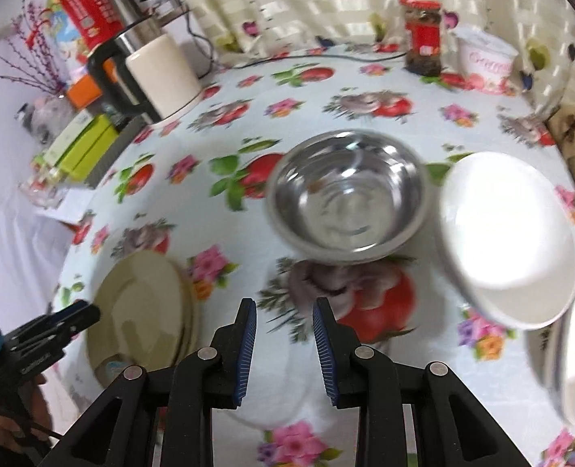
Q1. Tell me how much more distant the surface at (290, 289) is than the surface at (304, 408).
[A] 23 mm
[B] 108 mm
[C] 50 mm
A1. [C]

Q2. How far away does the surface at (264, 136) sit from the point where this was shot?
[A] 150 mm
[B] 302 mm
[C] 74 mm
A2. [B]

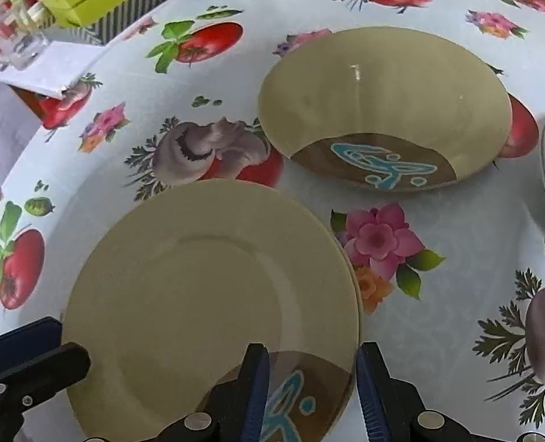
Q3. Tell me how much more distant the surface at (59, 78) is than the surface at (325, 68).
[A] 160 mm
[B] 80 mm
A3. [A]

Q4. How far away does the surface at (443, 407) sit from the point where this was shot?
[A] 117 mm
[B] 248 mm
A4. [A]

